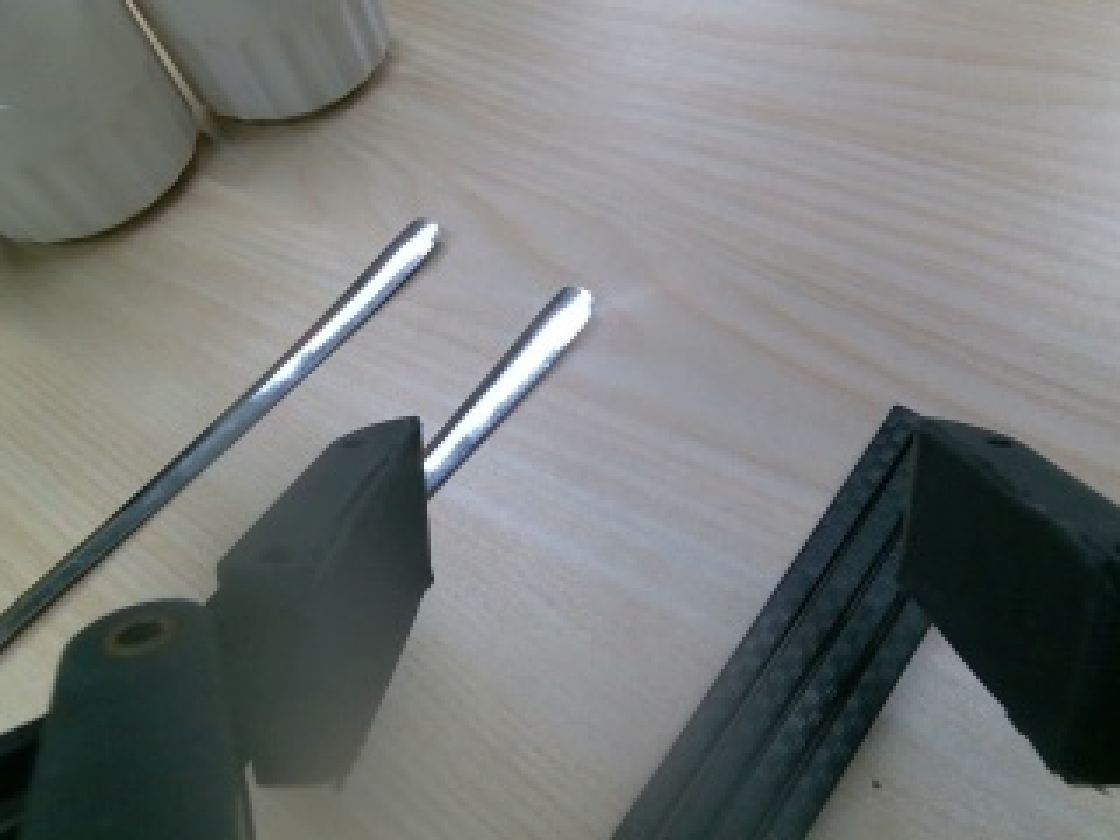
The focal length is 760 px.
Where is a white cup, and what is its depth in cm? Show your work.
Pixel: (274, 57)
Endpoints: (173, 59), (383, 59)
Apparent size = 383 - 173 = 210 px
Real size ≈ 5.4 cm
Depth = focal length × real size / apparent size = 760 × 5.4 / 210 = 19.5 cm
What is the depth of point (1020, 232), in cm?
17.2
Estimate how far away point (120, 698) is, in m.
0.054
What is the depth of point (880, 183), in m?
0.184
